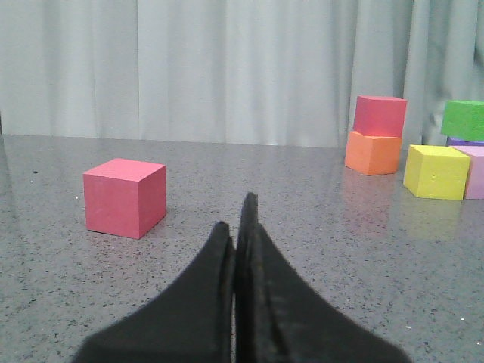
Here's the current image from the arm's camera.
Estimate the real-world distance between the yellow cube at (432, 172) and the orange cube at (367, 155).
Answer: 0.116 m
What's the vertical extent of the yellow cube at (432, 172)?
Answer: 0.062 m
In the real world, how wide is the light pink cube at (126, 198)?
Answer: 0.081 m
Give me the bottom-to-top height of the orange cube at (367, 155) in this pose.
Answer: 0.057 m
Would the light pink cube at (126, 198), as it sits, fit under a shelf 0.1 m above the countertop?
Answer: yes
